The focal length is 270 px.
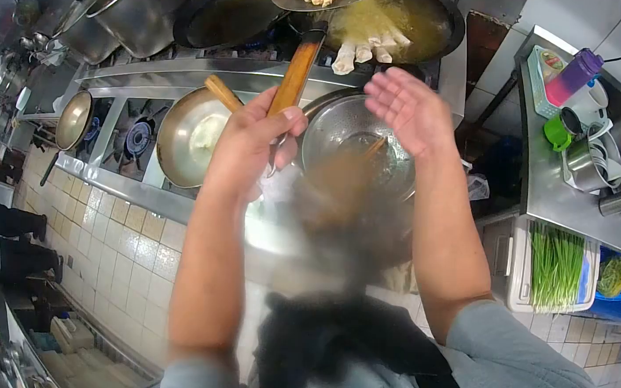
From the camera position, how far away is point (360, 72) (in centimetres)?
57.5

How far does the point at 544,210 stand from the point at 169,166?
103.3 centimetres

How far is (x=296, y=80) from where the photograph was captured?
31.3cm

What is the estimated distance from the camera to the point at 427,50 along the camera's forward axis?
50.6 centimetres

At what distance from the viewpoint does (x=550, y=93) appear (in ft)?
1.814

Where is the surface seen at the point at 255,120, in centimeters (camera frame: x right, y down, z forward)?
(-5.7, -7.6, 27.2)

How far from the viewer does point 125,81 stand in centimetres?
82.9

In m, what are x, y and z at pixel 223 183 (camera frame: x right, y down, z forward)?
(-0.088, -0.011, 0.263)

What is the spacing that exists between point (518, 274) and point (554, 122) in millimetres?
508

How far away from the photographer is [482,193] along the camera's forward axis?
71.6cm

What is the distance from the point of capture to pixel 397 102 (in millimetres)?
391

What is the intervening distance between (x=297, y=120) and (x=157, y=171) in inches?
26.42

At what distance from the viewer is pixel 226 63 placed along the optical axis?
0.700 m

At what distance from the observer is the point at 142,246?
5.105ft

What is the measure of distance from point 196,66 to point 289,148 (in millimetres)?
652

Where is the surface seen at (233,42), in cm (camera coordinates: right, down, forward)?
(-22.9, -43.8, 67.3)
